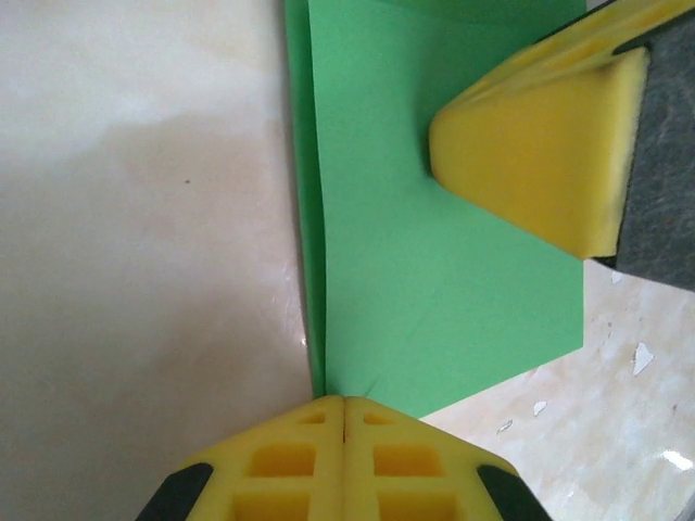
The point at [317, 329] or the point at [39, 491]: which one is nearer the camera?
The point at [39, 491]
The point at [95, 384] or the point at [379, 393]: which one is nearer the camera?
The point at [95, 384]
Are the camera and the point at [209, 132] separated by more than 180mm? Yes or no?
No
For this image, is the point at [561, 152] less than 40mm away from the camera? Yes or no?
No
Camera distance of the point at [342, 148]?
88mm
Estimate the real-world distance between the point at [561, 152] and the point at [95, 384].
86mm
